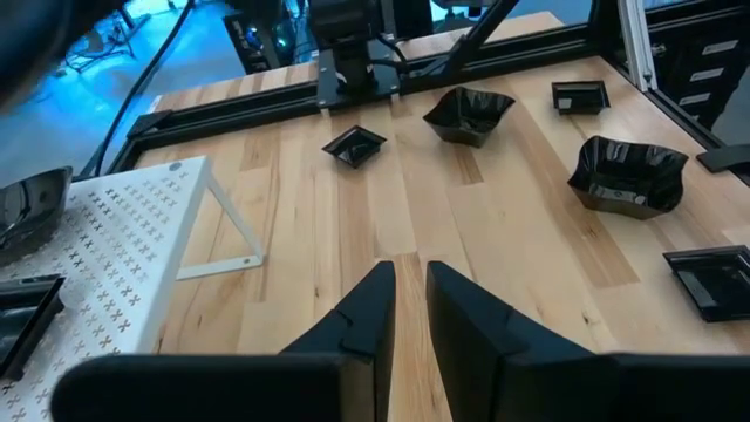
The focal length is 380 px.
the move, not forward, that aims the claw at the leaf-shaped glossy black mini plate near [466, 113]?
10 cm right and 1 cm up

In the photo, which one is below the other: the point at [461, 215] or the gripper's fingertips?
the gripper's fingertips

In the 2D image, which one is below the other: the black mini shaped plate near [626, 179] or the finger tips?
the finger tips

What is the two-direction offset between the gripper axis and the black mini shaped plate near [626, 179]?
24 cm right and 4 cm down

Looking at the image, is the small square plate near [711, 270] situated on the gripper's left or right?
right

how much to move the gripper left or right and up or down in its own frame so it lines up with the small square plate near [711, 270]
26 cm right and 9 cm down

